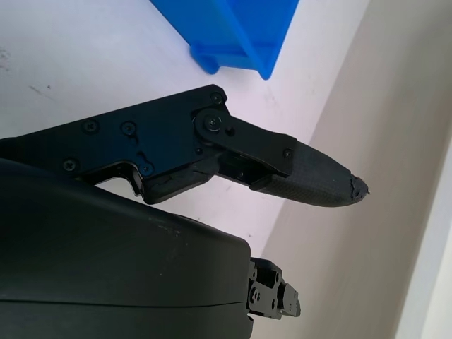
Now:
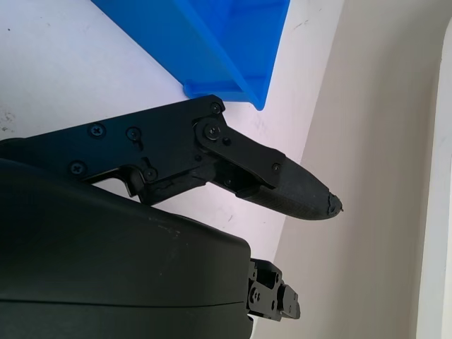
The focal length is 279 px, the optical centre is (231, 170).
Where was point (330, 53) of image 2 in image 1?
[357, 30]
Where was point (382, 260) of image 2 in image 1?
[376, 248]
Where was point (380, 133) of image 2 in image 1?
[395, 120]
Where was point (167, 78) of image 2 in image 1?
[174, 36]
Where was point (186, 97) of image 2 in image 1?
[192, 61]
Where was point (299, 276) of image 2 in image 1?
[291, 253]
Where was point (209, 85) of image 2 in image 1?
[215, 47]
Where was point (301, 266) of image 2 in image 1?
[295, 244]
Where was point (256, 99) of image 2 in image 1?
[263, 67]
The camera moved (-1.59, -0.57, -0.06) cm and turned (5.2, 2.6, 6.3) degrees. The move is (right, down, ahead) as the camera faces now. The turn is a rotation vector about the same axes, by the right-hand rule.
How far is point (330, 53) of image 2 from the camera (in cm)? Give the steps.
Match in image 1: (357, 30)
Lens distortion: small
Corrected for the turn = (357, 30) rotated by (-5.2, -2.6, -6.3) degrees = (324, 51)
Shift in x = 324 - 330 = -6 px, too small to triangulate
Depth by eye ~ 70.6 cm
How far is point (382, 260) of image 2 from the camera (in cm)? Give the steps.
Match in image 1: (376, 248)
Lens distortion: small
Corrected for the turn = (376, 248) rotated by (-5.2, -2.6, -6.3) degrees = (373, 258)
Shift in x = 373 - 382 = -9 px, too small to triangulate
Depth by eye ~ 47.1 cm
